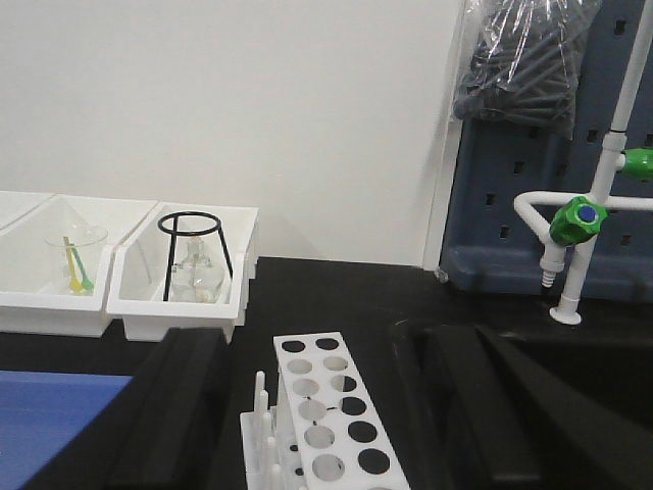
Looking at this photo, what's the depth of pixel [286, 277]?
~0.836 metres
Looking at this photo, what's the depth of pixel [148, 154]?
~0.834 metres
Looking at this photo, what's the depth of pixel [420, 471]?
~0.486 metres
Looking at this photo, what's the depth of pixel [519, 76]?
~0.700 metres
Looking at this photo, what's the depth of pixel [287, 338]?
~0.504 metres
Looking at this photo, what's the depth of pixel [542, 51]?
~0.698 metres
